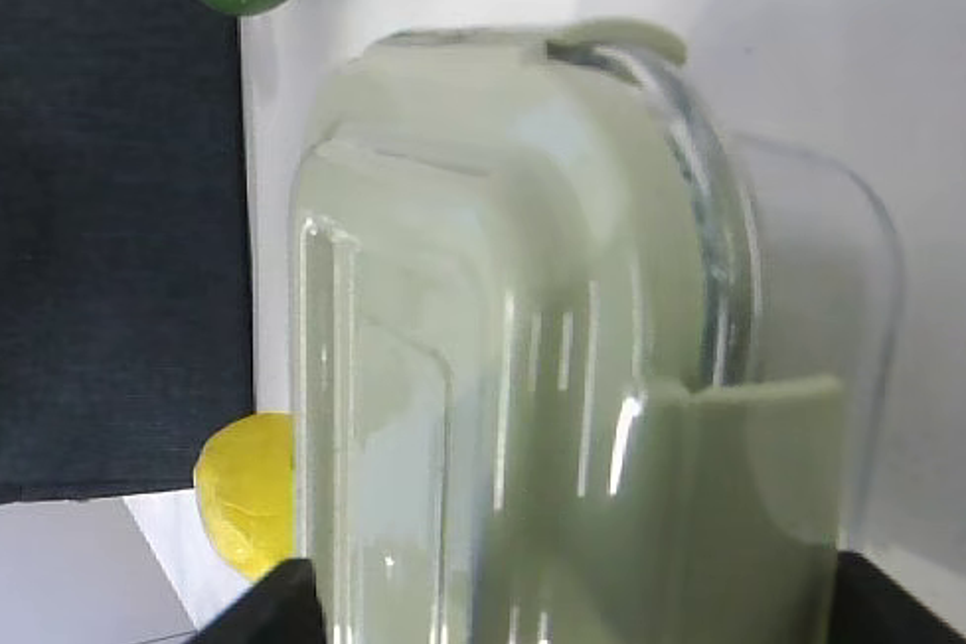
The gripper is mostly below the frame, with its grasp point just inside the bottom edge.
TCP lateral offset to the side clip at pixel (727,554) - right 16 millimeters
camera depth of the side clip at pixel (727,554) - 96 millimeters
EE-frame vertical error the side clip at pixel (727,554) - up 21 millimeters
